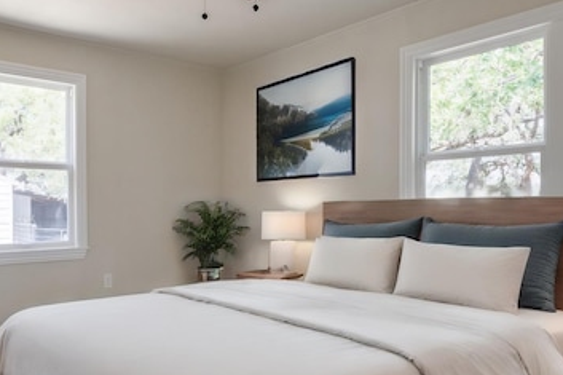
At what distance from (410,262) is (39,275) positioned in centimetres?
307

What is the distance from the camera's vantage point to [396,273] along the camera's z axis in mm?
3220

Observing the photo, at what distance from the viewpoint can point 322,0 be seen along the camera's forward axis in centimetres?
377

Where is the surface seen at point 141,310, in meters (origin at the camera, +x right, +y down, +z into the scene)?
(-0.71, 0.62, 2.40)

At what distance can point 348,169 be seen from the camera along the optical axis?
4.27 m

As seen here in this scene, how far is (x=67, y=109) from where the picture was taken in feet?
14.4

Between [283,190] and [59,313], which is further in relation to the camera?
[283,190]

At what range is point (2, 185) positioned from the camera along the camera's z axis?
3.95m

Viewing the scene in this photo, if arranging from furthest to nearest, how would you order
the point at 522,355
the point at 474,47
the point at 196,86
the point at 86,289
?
the point at 196,86 → the point at 86,289 → the point at 474,47 → the point at 522,355

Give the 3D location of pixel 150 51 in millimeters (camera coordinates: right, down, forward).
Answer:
(-1293, -1323, 4807)

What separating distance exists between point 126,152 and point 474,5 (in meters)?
3.11

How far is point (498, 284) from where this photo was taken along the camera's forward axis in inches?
106

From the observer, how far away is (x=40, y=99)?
4.23 m

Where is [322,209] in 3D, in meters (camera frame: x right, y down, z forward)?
(0.33, 0.20, 4.34)

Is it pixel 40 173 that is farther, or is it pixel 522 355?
pixel 40 173

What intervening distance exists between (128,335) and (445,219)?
7.70 feet

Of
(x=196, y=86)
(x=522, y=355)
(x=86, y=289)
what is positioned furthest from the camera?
(x=196, y=86)

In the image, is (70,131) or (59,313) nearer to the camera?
(59,313)

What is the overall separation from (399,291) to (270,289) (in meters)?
0.76

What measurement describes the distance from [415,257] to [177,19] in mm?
2568

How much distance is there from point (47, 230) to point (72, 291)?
0.60 meters

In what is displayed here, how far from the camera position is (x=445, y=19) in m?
3.75

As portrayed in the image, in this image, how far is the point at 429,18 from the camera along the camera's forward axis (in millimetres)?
3832
